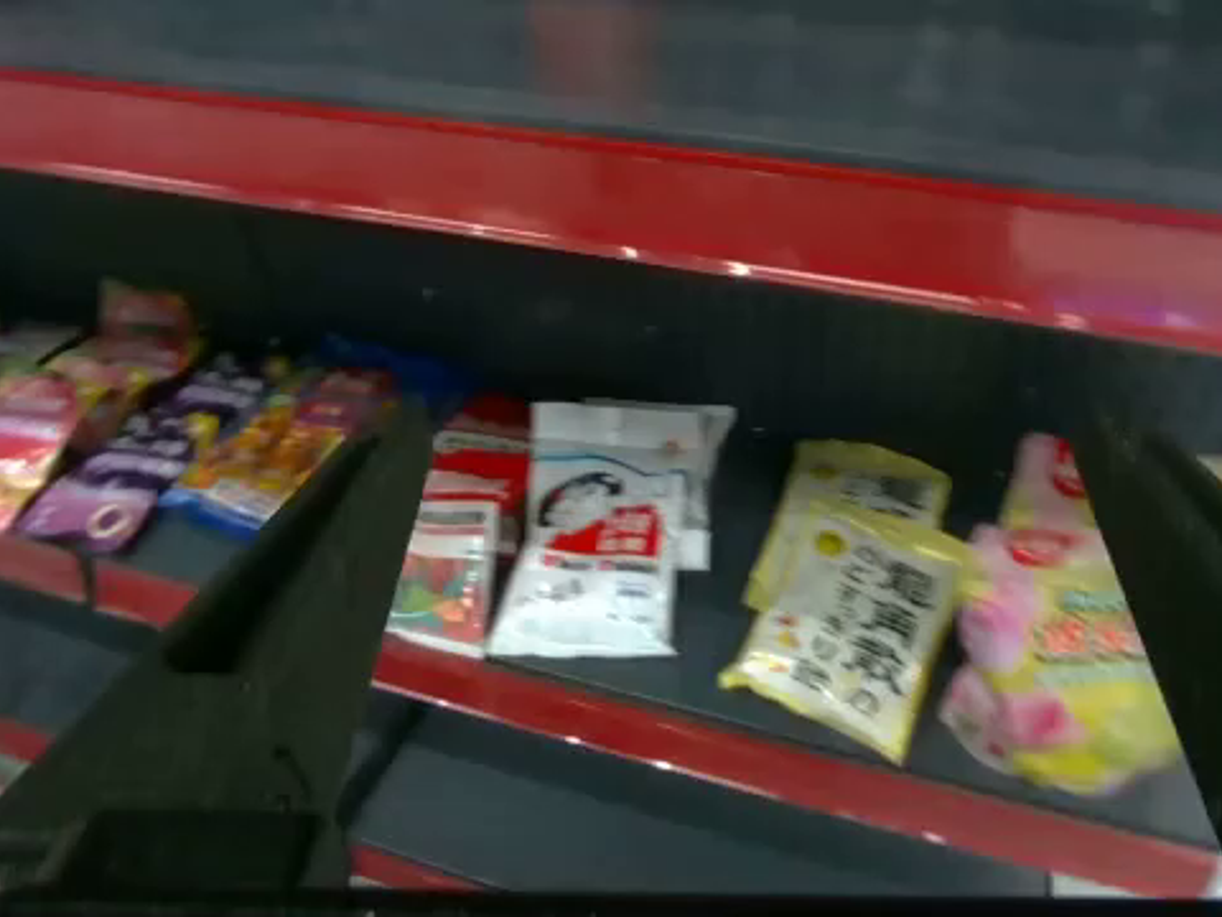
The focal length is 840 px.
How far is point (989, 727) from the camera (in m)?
0.535
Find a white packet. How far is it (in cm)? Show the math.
Location: (589, 602)
Edges: (531, 525), (675, 544)
Size in pixels = sqrt((675 - 531)^2 + (544 - 525)^2) = 145 px
Actual size ≈ 11.2 cm
Distance = focal length * actual size / size in pixels = 840 * 11.2 / 145 = 64.9 cm
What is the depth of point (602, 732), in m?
0.607
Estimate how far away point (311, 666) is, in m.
0.088
